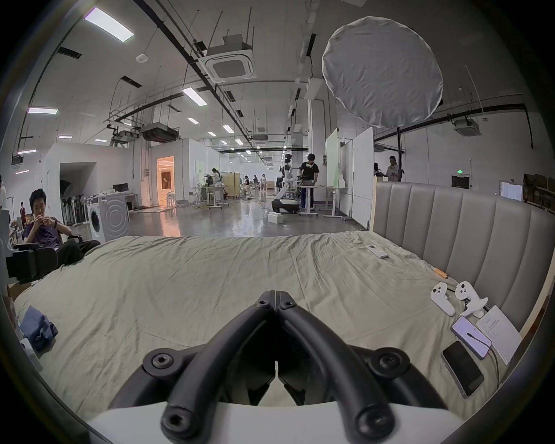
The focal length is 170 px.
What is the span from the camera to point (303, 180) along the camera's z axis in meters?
4.22

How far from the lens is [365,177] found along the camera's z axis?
261.5cm

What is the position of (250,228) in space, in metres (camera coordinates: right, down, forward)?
(-0.499, 0.127, 3.052)

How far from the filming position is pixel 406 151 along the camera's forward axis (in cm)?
628.7

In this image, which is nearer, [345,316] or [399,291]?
[345,316]

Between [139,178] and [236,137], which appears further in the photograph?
[236,137]

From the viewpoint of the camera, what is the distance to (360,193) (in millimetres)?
2885

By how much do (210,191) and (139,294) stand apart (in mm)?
6188

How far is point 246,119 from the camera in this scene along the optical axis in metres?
6.84

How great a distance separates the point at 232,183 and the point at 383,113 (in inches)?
266.52

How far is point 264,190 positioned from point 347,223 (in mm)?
4511

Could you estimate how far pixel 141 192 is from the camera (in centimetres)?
550.3

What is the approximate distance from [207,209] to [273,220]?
2.94 meters

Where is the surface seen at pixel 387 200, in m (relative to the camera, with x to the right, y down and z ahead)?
(0.670, -0.131, 0.863)

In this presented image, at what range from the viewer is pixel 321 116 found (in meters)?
5.26

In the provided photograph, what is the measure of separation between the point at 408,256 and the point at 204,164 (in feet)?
26.87

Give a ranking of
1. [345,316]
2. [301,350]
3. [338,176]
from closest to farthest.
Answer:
1. [301,350]
2. [345,316]
3. [338,176]

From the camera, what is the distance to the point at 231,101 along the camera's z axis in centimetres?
575.9

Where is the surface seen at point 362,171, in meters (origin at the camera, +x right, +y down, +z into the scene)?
(1.578, -0.940, 2.710)

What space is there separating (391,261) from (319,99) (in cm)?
671.4

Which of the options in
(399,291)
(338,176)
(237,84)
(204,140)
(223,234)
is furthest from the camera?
(204,140)

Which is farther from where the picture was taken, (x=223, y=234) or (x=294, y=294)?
(x=223, y=234)

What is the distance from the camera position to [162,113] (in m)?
4.94
